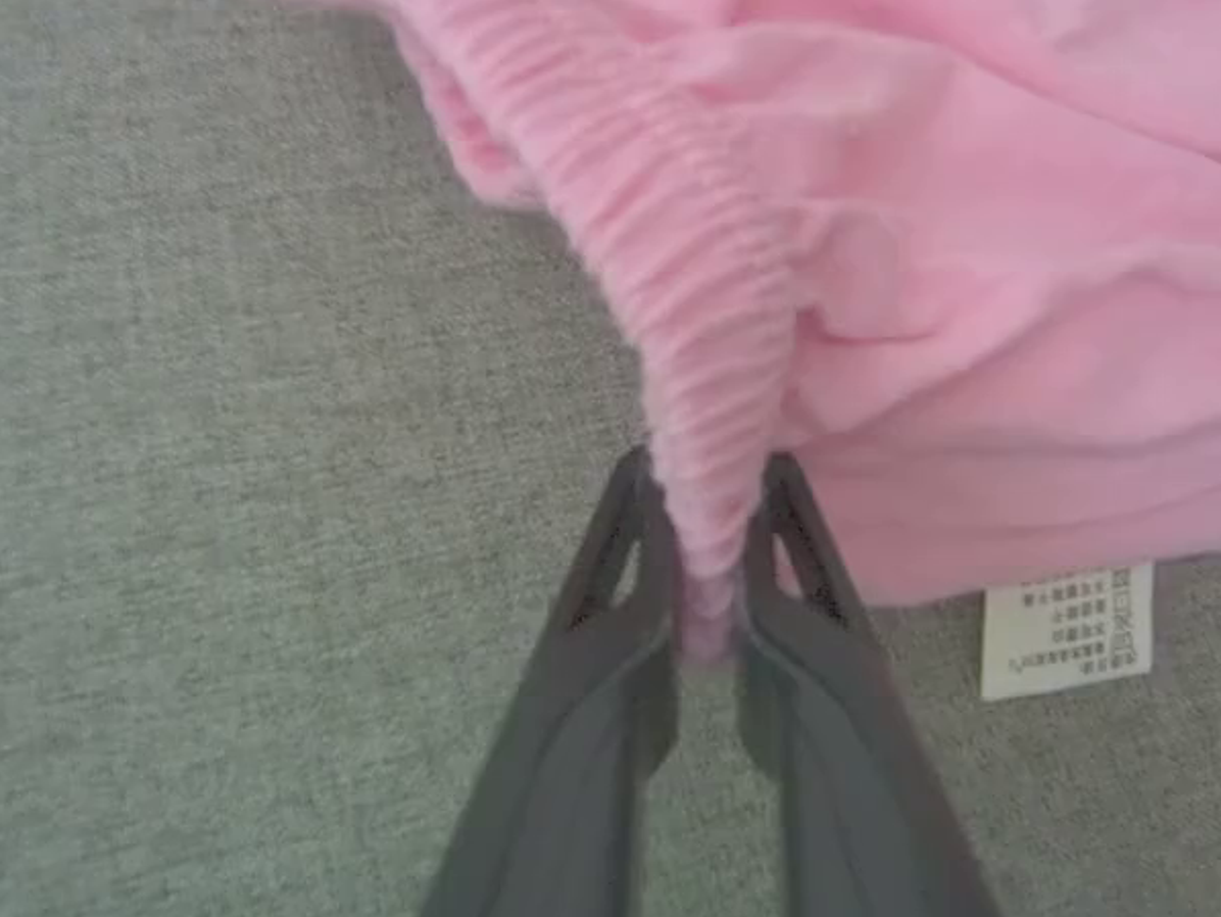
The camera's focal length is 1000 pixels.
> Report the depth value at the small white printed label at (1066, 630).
I'd say 142 mm.
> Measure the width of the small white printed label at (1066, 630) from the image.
I'd say 15 mm.
